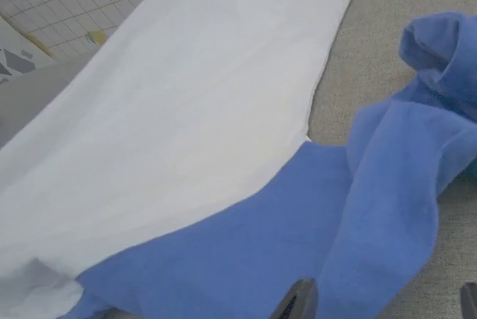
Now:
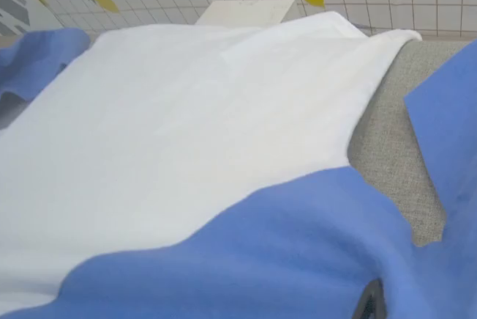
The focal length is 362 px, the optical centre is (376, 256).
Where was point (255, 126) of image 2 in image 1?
[271, 40]
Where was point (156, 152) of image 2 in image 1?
[184, 78]
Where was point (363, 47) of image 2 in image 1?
out of view
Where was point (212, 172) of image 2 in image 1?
[239, 78]
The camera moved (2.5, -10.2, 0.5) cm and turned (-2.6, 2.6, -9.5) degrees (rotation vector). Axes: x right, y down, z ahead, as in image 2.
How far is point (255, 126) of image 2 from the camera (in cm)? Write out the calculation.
Same point in image 1: (271, 40)
Lens distortion: small
Without the rotation = (271, 40) rotated by (2.6, -2.6, 9.5) degrees = (290, -2)
Shift in y = -2 − 126 = -128 px
Pixels from centre = -2 − 256 = -258 px
Depth = (focal length × move down − pixels from centre × move ahead) ÷ shift = (362 × (-10.2) − (-258) × 0.5) ÷ (-128) = (-3692.4 − (-129)) ÷ (-128) = -3563.4 ÷ (-128) = 27.8 cm
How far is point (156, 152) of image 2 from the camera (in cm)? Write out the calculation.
Same point in image 1: (184, 78)
Lens distortion: small
Without the rotation = (184, 78) rotated by (2.6, -2.6, 9.5) degrees = (193, 20)
Shift in y = 20 − 152 = -132 px
Pixels from centre = 20 − 256 = -236 px
Depth = (focal length × move down − pixels from centre × move ahead) ÷ shift = (362 × (-10.2) − (-236) × 0.5) ÷ (-132) = (-3692.4 − (-118)) ÷ (-132) = -3574.4 ÷ (-132) = 27.1 cm
